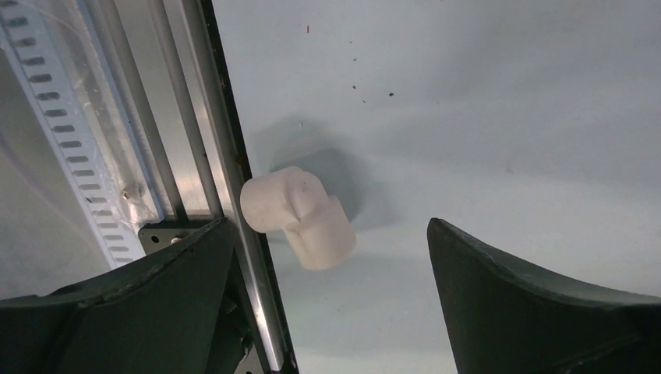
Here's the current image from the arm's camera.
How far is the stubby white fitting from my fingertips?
1.7 inches
